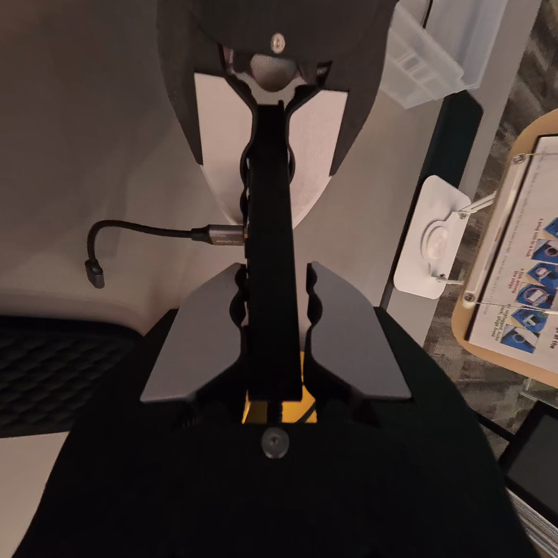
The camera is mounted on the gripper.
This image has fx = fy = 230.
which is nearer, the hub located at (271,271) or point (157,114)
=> hub located at (271,271)
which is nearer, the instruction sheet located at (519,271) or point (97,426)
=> point (97,426)
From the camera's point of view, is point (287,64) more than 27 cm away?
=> No
